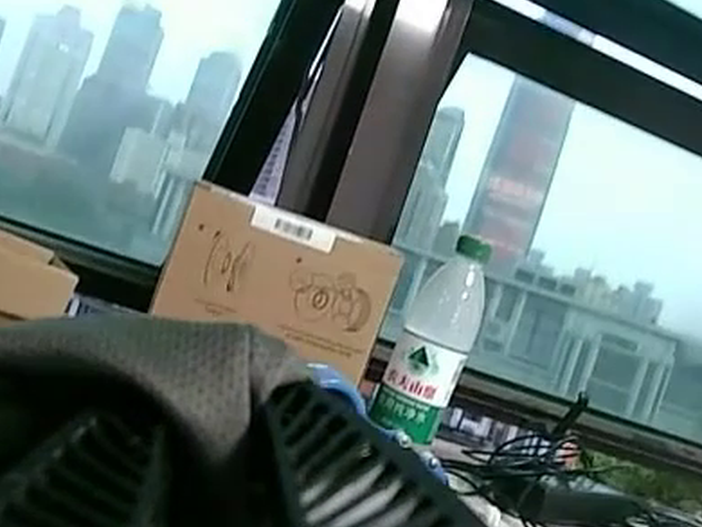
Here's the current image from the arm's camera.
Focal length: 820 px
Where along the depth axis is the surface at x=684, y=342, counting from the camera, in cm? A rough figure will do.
Maybe 115cm.
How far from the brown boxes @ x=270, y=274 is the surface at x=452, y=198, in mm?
It's about 393mm.
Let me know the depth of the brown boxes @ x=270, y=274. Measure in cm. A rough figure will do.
The camera is 67cm from the brown boxes @ x=270, y=274.
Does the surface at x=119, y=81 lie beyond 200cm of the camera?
No
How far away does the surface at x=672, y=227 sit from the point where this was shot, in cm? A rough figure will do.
I'd estimate 111cm.
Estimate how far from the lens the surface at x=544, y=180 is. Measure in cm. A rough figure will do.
104cm from the camera.
